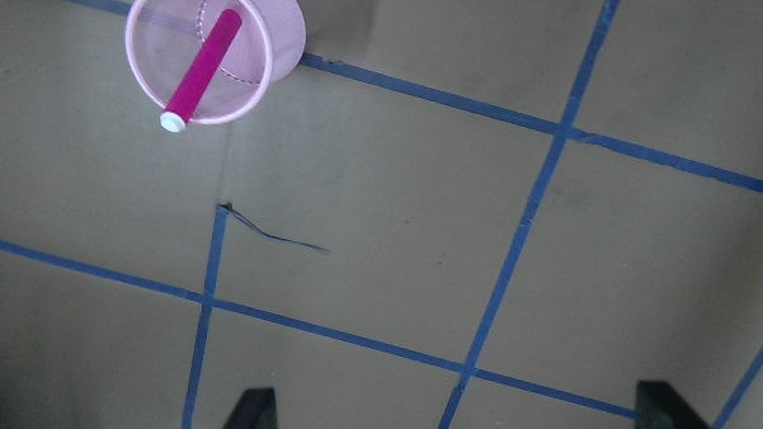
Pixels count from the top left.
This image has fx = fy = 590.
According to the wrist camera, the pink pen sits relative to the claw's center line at 8.3 cm up.
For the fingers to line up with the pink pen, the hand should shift 14.0 cm to the left.
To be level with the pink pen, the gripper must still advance 18.2 cm.
